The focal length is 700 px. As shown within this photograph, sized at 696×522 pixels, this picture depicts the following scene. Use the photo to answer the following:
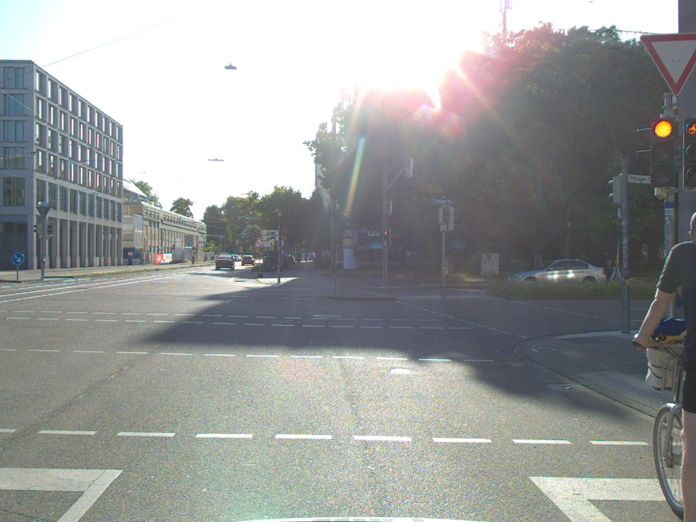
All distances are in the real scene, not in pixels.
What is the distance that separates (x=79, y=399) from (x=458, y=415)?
4043mm

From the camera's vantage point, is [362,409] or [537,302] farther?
[537,302]

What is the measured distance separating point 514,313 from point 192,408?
549 inches

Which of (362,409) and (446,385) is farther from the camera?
(446,385)

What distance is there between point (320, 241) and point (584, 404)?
64264 millimetres

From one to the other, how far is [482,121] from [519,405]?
39.1 metres

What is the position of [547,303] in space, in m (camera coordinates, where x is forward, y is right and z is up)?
(22.99, 6.49, -1.31)

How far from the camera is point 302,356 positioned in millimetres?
11263

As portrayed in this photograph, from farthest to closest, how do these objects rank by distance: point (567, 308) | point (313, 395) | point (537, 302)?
point (537, 302) → point (567, 308) → point (313, 395)

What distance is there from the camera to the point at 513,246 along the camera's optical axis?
77.3m

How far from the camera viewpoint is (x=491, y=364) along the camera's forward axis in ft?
36.2

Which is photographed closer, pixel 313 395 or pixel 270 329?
pixel 313 395

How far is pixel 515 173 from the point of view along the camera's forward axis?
42906 mm

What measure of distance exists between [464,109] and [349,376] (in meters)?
35.9

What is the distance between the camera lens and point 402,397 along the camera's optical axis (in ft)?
26.8

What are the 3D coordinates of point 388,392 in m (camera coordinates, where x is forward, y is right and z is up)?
(8.44, 0.48, -1.50)

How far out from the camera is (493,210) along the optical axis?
46377mm

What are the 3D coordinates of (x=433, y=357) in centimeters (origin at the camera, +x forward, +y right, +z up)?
(1153, 140, -150)

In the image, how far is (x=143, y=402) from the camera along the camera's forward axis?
7563 mm

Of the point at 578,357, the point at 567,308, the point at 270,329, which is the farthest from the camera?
the point at 567,308

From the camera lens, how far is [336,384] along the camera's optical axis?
8843 millimetres

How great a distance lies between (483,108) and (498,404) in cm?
3603

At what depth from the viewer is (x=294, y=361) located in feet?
34.6
